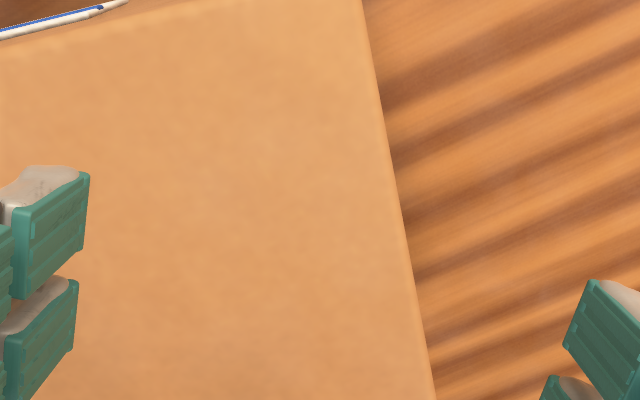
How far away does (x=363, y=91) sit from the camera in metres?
0.217

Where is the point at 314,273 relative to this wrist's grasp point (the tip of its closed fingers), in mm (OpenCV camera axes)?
(-4, 3, 102)

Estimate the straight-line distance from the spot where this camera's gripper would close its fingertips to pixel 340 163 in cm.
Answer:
9.3

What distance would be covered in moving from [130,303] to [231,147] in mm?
83

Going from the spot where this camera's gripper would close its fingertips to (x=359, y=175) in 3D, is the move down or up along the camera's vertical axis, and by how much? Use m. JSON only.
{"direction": "up", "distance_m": 0.038}

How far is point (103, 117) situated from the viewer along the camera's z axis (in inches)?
8.51

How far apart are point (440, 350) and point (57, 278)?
404 millimetres

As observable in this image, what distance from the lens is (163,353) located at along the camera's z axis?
0.854 feet

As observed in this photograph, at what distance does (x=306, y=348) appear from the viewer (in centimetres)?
26.3

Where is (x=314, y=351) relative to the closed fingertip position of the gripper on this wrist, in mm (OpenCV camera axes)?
(-4, 40, 118)

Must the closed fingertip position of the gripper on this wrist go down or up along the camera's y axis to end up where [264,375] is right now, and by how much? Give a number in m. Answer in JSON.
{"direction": "down", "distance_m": 0.052}

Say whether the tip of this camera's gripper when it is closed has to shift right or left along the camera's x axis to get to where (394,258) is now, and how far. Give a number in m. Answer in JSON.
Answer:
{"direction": "right", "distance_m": 0.030}

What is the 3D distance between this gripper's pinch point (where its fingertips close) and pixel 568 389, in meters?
0.063

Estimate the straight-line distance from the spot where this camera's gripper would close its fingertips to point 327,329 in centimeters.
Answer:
11.7

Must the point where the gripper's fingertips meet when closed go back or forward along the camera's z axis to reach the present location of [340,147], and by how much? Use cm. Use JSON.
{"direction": "forward", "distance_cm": 7.9}

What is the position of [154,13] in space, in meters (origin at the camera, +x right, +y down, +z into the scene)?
(-0.058, -0.065, 0.204)

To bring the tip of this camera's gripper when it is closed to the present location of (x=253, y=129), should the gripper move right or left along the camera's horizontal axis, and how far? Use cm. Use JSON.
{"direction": "left", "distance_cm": 2.6}

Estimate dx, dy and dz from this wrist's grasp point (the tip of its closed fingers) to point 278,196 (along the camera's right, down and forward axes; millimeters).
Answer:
(-18, -29, 86)

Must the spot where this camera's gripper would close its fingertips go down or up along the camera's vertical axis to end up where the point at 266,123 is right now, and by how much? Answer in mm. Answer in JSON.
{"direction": "up", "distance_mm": 57}

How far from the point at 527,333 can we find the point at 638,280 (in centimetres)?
9.8
